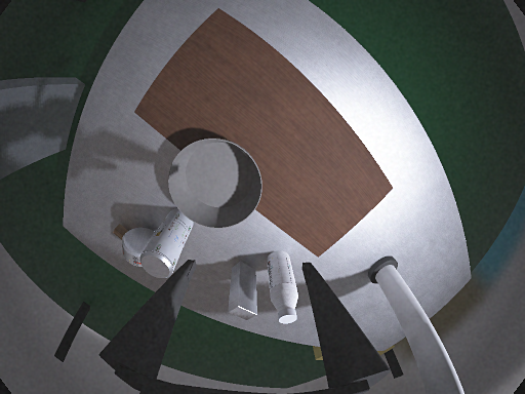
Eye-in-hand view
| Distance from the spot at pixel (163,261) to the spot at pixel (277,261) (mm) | 218 mm |
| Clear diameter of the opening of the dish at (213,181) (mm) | 140 mm |
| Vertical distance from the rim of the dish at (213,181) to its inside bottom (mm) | 48 mm |
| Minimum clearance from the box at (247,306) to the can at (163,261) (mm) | 126 mm |
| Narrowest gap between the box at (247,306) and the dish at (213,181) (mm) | 120 mm |
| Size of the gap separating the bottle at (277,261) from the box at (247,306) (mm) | 33 mm |
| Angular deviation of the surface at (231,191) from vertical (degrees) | 90 deg |
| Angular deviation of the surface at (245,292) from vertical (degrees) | 0 deg |
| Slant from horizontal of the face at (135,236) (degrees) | 90 deg |
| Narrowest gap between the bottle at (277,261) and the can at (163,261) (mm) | 167 mm |
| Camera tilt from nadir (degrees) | 25 deg |
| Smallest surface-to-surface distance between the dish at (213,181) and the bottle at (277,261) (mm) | 122 mm |
